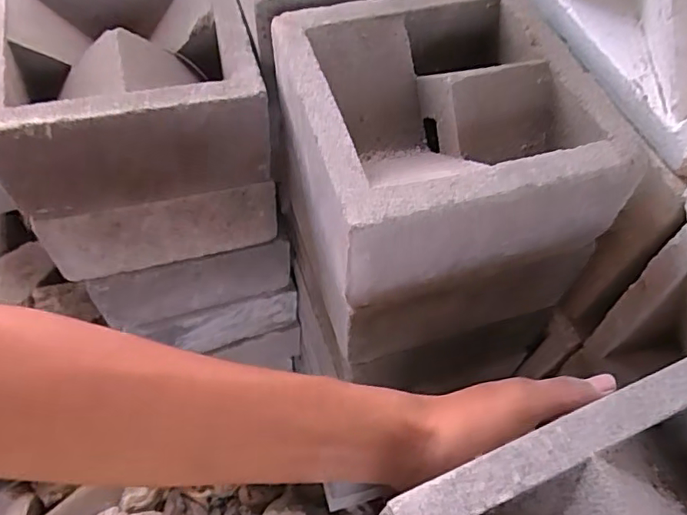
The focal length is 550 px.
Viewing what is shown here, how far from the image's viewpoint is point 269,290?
64.9 cm

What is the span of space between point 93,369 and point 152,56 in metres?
0.292

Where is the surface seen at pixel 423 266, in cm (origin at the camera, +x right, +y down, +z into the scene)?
(5.2, 0.6, 35.6)

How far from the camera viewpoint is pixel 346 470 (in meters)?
0.302

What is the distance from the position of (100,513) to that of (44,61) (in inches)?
32.34

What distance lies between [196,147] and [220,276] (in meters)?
0.190

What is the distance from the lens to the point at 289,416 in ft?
0.928

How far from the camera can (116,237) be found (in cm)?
48.9

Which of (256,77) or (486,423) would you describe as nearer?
(486,423)

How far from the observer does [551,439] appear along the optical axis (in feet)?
0.886

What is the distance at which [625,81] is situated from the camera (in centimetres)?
37.5

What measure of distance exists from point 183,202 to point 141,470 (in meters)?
0.257

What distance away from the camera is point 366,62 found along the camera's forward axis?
404 mm

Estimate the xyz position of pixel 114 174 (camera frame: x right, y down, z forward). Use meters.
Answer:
(-0.179, -0.065, 0.435)

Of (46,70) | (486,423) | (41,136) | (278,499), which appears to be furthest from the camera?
(278,499)

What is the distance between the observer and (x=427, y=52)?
1.482 ft

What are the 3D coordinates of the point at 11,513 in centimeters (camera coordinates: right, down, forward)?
(-56.2, 43.3, 96.7)

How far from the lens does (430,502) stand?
0.833 feet

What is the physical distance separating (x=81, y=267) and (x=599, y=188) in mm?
446

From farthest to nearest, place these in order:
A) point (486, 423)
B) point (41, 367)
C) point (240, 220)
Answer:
point (240, 220) → point (486, 423) → point (41, 367)

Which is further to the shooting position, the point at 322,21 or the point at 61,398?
the point at 322,21

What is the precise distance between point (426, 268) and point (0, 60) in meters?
0.342
